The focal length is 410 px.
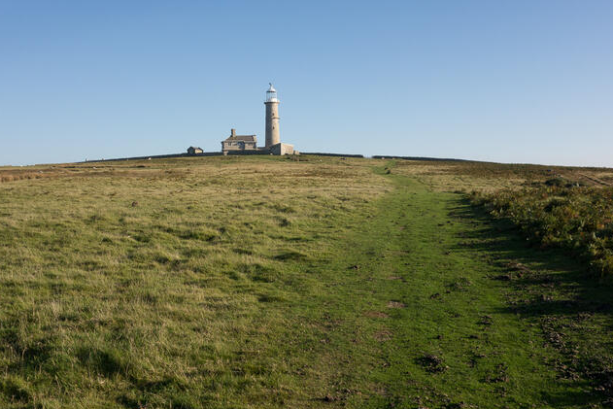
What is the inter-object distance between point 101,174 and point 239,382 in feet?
198

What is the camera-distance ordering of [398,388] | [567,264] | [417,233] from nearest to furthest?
[398,388] → [567,264] → [417,233]

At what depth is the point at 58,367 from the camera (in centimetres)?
700

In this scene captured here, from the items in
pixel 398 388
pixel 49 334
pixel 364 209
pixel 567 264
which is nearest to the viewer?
pixel 398 388

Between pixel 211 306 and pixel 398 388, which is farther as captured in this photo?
pixel 211 306

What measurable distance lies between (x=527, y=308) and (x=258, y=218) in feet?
49.6

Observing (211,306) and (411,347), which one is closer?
(411,347)

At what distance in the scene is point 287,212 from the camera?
2603 centimetres

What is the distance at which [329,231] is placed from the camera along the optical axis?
2094cm

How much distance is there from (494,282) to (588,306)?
263 cm

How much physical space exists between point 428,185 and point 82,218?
40.5 metres

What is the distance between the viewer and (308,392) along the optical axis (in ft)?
22.0

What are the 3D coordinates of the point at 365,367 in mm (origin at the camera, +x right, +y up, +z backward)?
(1041, -2933, -7578)

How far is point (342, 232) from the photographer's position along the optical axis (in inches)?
816

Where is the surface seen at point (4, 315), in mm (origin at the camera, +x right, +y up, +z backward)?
(-7135, -2620, -9202)

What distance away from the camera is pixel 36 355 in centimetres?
745

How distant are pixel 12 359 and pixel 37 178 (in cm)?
5147

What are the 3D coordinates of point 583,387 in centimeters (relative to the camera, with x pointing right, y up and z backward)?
(437, -290, -700)

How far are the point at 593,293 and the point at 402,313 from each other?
5.24 meters

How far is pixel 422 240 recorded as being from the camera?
61.9ft

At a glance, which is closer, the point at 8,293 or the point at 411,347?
the point at 411,347

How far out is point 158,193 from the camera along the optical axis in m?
36.0

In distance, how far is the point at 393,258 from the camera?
1568 cm
